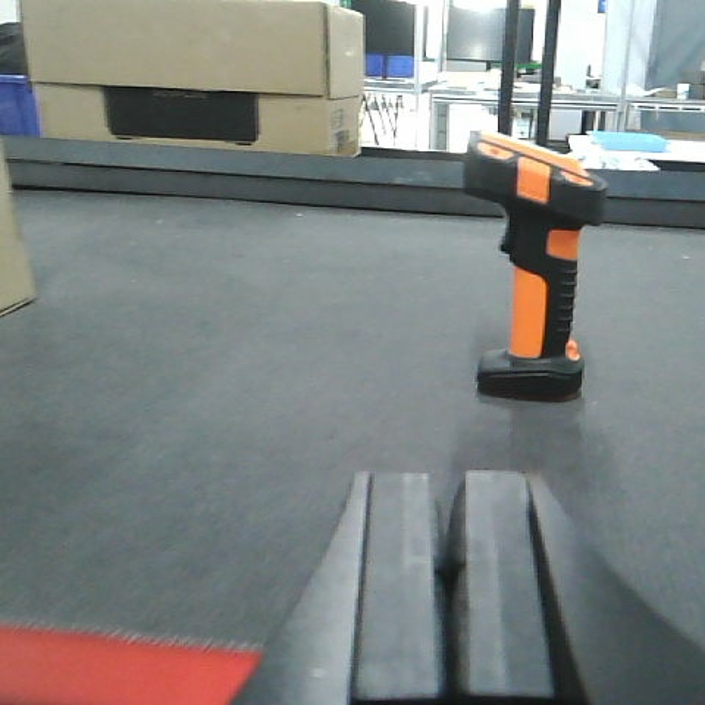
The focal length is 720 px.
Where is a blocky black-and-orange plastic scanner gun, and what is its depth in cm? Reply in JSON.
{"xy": [550, 197], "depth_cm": 46.6}
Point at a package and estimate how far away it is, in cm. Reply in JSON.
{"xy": [248, 121], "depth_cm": 115.4}
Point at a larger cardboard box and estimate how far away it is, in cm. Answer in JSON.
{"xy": [288, 47], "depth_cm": 110.1}
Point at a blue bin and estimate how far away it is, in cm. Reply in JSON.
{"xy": [8, 110], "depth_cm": 182.7}
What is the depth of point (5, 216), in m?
0.656
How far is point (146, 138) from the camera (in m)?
1.176
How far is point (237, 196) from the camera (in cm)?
116.0
